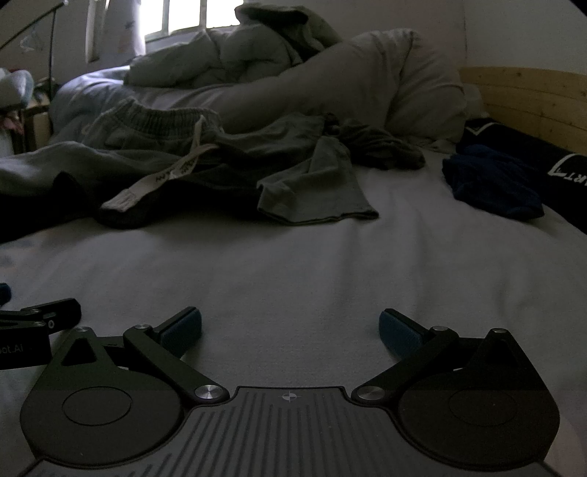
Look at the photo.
**Question:** How far does the camera sit from the grey-green garment at 323,187? Round it.
**Answer:** Somewhere near 12 inches.

**Question:** dist the grey-green garment at 323,187 to the pale sheet at 293,264? Round it.
**Answer:** Approximately 6 inches.

**Question:** Along the viewing direction, how far away is the pale sheet at 293,264? Round it.
**Answer:** Roughly 7 inches.

**Question:** Which is farther away in this picture, the spot at 484,151 or the spot at 385,283?
**Answer:** Looks like the spot at 484,151.

**Question:** The spot at 146,118 is it farther from camera than the spot at 503,93? Write 1 for yes and 0 for no.
**Answer:** 0

